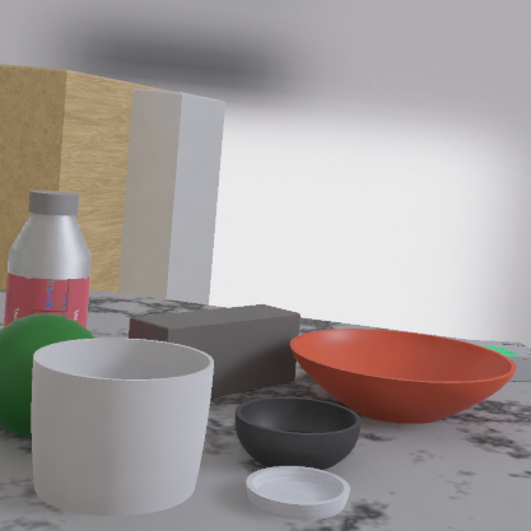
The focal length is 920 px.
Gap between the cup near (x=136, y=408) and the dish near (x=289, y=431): 30 millimeters
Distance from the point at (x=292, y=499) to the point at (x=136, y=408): 92 millimeters
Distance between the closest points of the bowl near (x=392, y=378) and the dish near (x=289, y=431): 24 millimeters
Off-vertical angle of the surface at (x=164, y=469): 5°
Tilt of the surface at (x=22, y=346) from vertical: 39°
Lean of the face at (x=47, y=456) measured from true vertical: 5°
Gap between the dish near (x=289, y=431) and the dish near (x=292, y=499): 7 millimeters
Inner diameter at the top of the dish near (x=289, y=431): 64 millimeters
